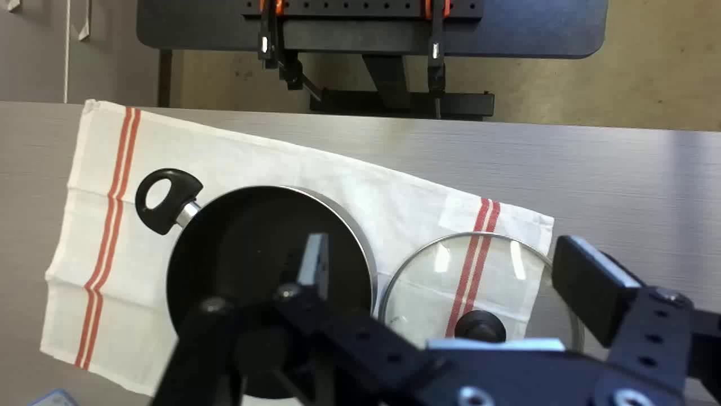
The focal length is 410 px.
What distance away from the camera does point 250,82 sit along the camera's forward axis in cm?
149.1

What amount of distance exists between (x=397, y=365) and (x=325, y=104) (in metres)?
1.23

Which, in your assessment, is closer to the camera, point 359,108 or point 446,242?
point 446,242

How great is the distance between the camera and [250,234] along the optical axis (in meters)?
0.55

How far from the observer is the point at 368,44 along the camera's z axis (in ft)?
1.78

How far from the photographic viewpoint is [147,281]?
2.000ft

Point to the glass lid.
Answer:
(428, 281)

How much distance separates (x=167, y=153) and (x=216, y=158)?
0.252 ft

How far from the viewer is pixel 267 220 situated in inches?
21.32

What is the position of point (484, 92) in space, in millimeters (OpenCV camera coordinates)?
(379, -347, 1273)

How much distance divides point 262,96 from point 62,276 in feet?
3.25

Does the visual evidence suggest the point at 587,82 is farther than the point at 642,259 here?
Yes

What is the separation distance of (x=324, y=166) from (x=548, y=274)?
0.32m

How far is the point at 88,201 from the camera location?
0.62 m

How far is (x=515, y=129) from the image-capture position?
515mm

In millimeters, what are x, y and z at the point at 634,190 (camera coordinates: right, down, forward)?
(326, -17, 494)

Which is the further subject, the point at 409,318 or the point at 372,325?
the point at 409,318

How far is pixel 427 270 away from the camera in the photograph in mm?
545
